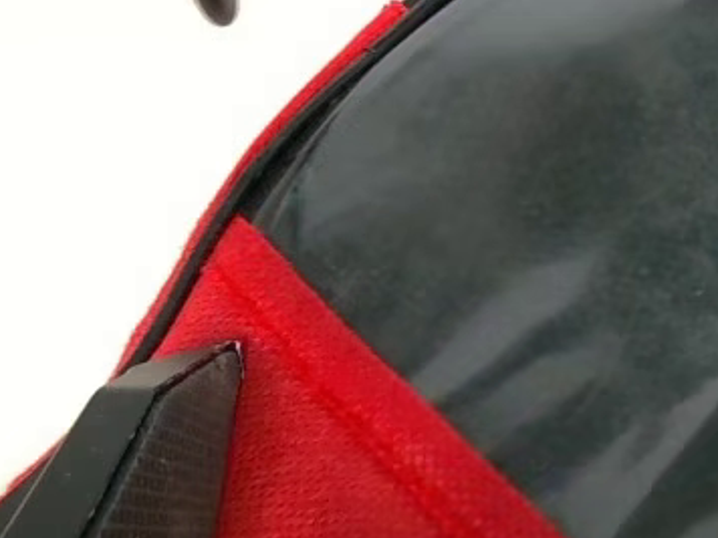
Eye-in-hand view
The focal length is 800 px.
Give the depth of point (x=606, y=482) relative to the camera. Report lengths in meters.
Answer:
0.094 meters
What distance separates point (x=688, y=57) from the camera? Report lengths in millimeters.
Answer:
121 millimeters
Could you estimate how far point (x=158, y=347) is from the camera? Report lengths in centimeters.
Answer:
11.5 centimeters
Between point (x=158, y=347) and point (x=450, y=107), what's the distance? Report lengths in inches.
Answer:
2.2 inches
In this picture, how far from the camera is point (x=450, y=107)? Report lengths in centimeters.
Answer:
12.3 centimeters
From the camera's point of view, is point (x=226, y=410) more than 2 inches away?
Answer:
yes
